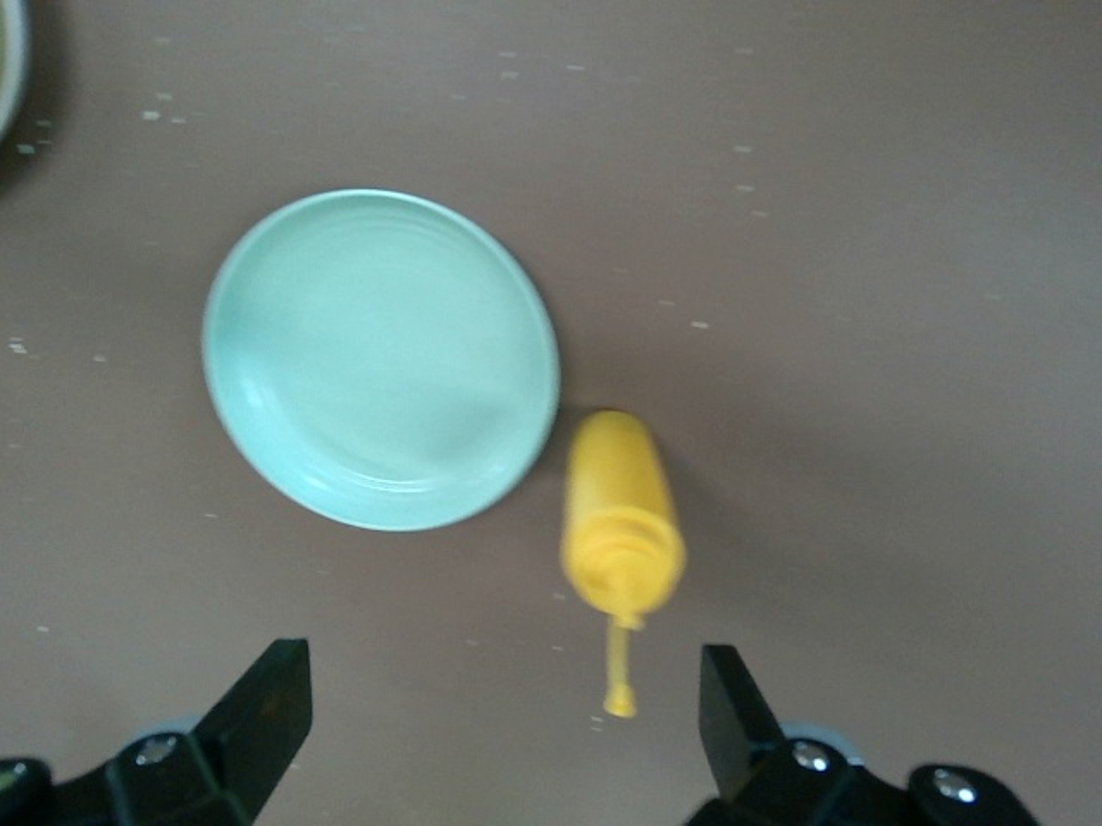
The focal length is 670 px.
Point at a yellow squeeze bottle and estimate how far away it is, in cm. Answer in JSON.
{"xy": [622, 537], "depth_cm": 26.7}
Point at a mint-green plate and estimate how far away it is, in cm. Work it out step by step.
Pixel: (381, 360)
Edge pixels: (204, 359), (557, 359)
Apparent size = 557 - 204 = 353 px
Actual size ≈ 20.0 cm
Distance from the camera = focal length * actual size / apparent size = 670 * 20.0 / 353 = 38.0 cm
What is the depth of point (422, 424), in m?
0.404
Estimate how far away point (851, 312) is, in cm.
37.6
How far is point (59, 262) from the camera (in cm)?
38.8
